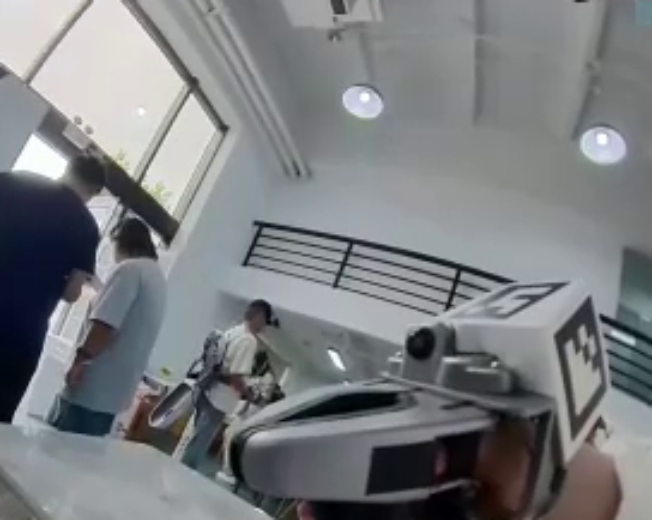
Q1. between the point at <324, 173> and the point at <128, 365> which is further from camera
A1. The point at <324, 173>.

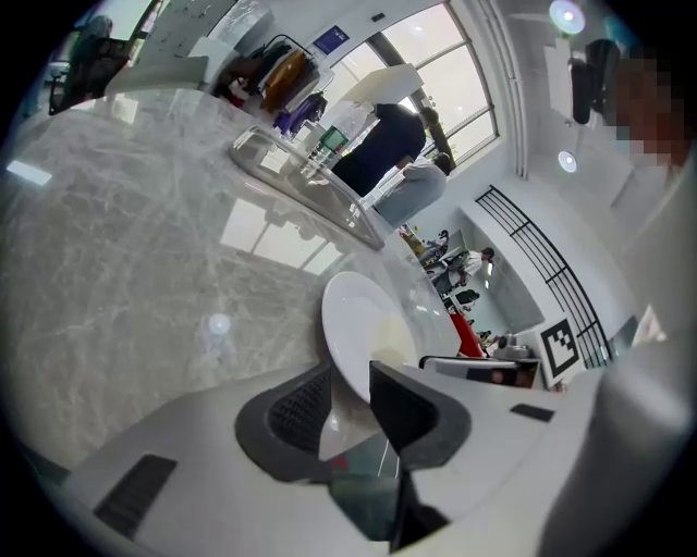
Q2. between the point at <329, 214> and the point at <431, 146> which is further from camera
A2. The point at <431, 146>.

